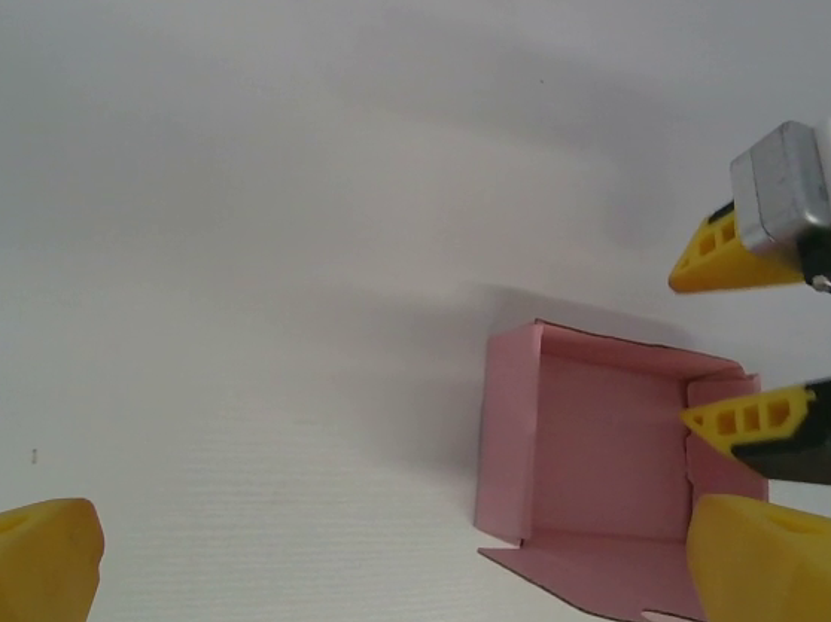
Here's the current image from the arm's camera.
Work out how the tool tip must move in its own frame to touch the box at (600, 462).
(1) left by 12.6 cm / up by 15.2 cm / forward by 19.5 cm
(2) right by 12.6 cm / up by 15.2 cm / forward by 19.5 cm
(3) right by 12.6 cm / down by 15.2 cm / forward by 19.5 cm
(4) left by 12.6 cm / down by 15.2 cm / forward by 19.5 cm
3
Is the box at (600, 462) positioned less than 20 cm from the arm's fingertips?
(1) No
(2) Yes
1
